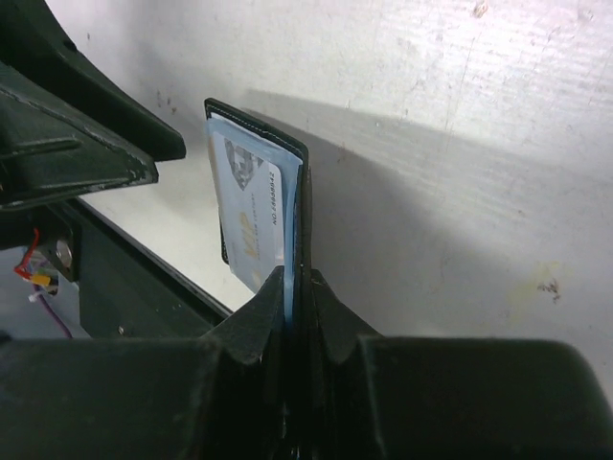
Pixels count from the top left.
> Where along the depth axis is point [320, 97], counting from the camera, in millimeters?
180 millimeters
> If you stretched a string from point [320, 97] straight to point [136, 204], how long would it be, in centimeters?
18.9 centimeters
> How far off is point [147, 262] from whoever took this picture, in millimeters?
308 millimeters
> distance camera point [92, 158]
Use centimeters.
17.0 centimeters
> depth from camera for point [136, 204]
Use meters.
0.298 meters
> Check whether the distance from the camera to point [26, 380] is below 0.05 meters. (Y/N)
Y
